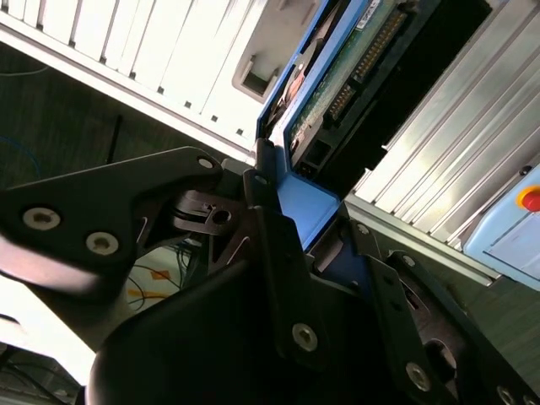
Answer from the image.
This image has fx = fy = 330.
line length the disk at (x=337, y=80) to the point at (x=332, y=280) (centimeters) = 8
the disk at (x=337, y=80)-to-point at (x=207, y=97) depth gap (centimeters) = 32
the point at (x=133, y=33) → the point at (x=73, y=91) length (centimeters) = 104
the point at (x=133, y=33) observed depth (centimeters) = 41
nearest to cam (the point at (x=478, y=212)|the point at (x=489, y=62)) = point at (x=489, y=62)
true distance the point at (x=478, y=212) to the point at (x=489, y=62) (centimeters) = 23
the point at (x=286, y=286) camera distance (centimeters) = 8
range to the point at (x=332, y=280) (centimeters) = 12
